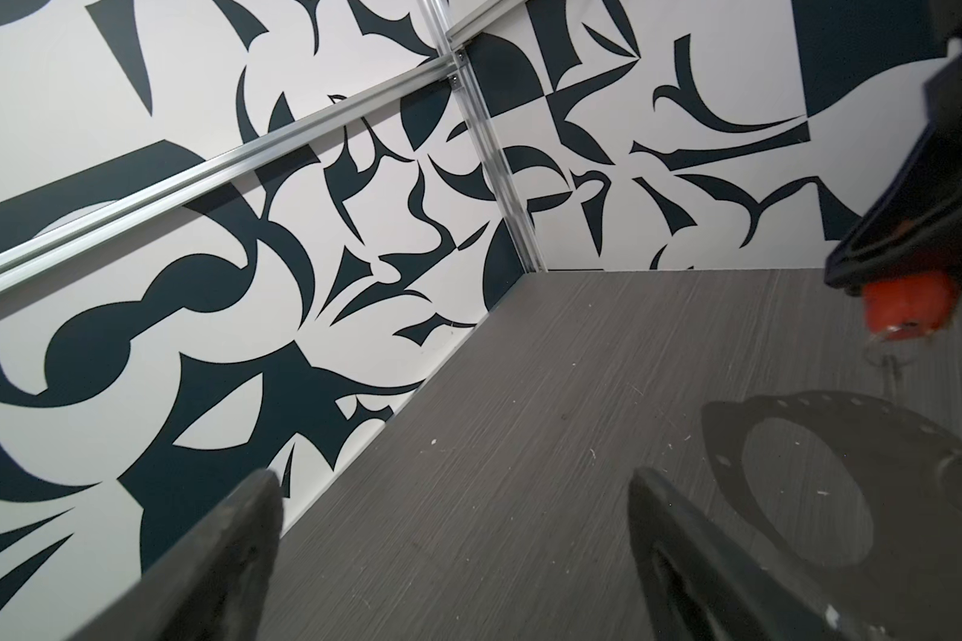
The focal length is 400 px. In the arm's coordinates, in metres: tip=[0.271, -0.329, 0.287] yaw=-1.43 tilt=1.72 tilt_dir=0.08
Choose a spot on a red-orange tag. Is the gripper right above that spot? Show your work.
Red-orange tag: at (908, 305)
Where the gripper would land: below the picture
Gap right in the picture ≈ 0.143 m
Gap up in the picture ≈ 0.042 m
Picture right, in the arm's axes = (cos(yaw), sin(yaw)) = (cos(-1.43), sin(-1.43)) = (0.140, -0.990)
Picture up, in the arm's axes = (-sin(yaw), cos(yaw)) = (0.990, 0.140)
Move = gap right * picture right + gap up * picture up = 0.143 * (0.140, -0.990) + 0.042 * (0.990, 0.140) = (0.062, -0.136) m
Goal = tip + move = (0.271, -0.329) + (0.062, -0.136) = (0.333, -0.465) m
Distance to move = sqrt(0.062^2 + (-0.136)^2) = 0.149 m
Lined up (within 0.02 m)? 0.149 >= 0.02, so no
